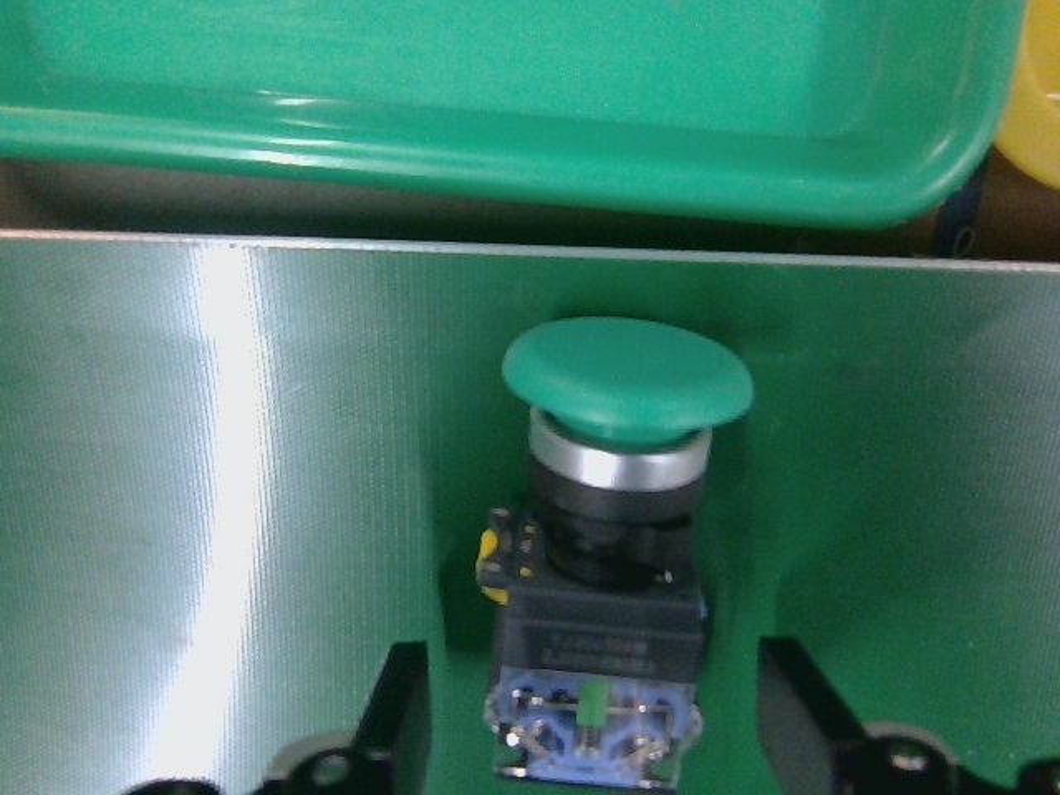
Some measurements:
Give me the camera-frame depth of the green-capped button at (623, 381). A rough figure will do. ~12 cm
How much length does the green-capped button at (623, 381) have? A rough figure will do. ~4 cm
